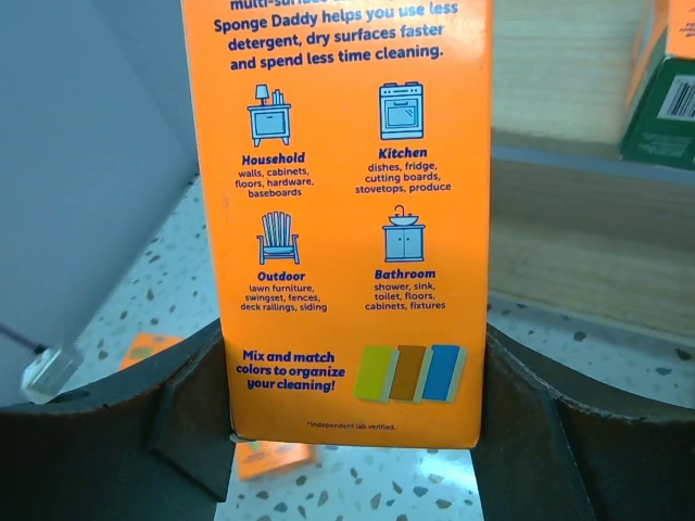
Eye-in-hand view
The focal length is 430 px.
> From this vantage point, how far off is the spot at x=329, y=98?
Approximately 3.8 in.
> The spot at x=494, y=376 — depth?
Looks like 4.1 in.
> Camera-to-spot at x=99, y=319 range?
Roughly 32.5 in.
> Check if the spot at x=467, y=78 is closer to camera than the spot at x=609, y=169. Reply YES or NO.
YES.
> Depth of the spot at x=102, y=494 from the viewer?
2.5 in.
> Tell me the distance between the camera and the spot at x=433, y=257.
4.0 in, roughly.
